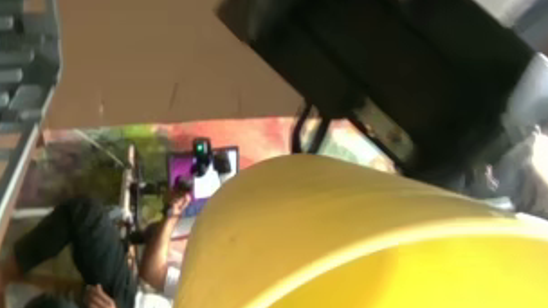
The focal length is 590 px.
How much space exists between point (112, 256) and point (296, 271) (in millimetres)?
1890

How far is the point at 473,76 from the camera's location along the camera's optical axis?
0.231 m

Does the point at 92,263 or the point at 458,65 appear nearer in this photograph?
the point at 458,65

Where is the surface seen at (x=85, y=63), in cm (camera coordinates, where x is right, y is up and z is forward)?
(-29.7, 14.3, 88.7)

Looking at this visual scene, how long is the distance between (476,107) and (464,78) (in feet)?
0.038

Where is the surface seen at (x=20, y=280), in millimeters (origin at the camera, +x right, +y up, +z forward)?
(-880, -442, 1921)

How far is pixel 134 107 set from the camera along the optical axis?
94.4 centimetres

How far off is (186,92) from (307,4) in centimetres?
72.6

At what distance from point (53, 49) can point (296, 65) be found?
0.491m

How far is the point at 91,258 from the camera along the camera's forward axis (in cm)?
184.7

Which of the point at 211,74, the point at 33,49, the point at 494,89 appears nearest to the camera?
the point at 494,89

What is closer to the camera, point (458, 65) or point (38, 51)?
point (458, 65)

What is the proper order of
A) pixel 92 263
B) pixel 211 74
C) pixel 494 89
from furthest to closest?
1. pixel 92 263
2. pixel 211 74
3. pixel 494 89

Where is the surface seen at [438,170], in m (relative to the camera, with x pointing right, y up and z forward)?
(0.060, -0.006, 0.232)

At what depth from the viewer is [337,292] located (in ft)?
0.504

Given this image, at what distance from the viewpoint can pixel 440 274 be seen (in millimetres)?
142

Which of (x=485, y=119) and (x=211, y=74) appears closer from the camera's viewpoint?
(x=485, y=119)

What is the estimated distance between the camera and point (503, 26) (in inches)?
8.99

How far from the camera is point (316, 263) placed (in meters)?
0.074

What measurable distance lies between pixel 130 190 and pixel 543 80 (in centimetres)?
229.3

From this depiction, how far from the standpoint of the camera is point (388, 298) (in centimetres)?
15.3

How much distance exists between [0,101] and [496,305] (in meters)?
0.446

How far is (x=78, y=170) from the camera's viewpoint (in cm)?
257.2
